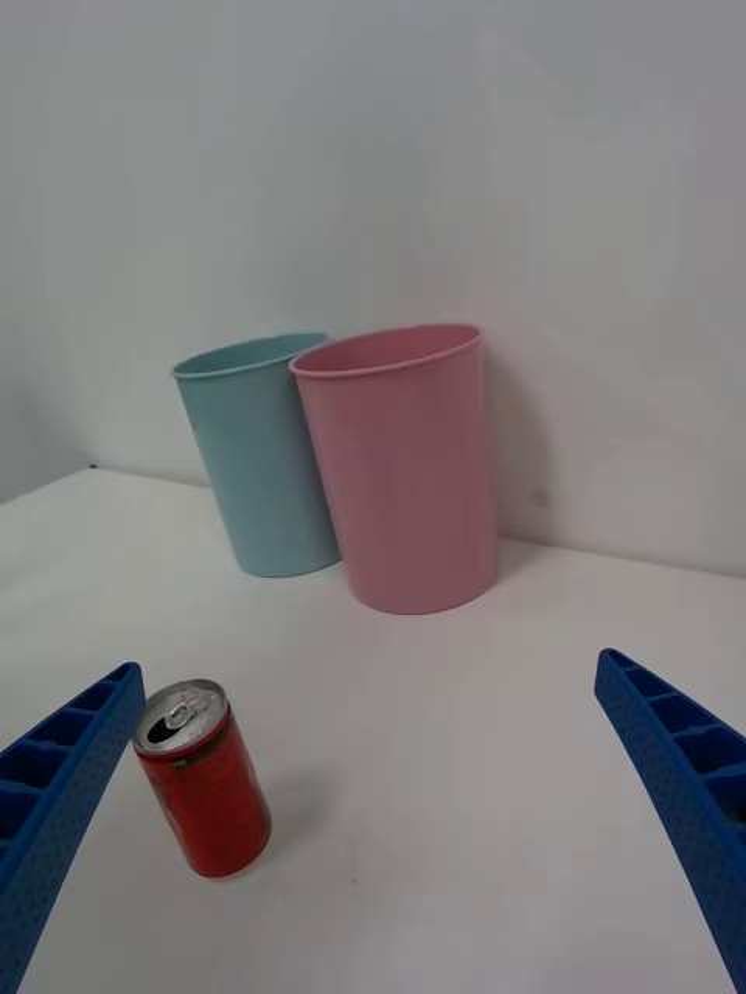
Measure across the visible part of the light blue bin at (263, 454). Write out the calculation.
True size ≈ 26.4 cm
Endpoints: (249, 340), (264, 576)
Apparent size = sqrt((264 - 249)^2 + (576 - 340)^2) = 236 px
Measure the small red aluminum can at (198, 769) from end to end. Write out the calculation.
True size ≈ 11.1 cm
Endpoints: (167, 688), (237, 872)
Apparent size = sqrt((237 - 167)^2 + (872 - 688)^2) = 197 px
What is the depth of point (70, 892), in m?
0.35
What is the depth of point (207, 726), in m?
0.31
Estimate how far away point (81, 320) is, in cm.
94.9
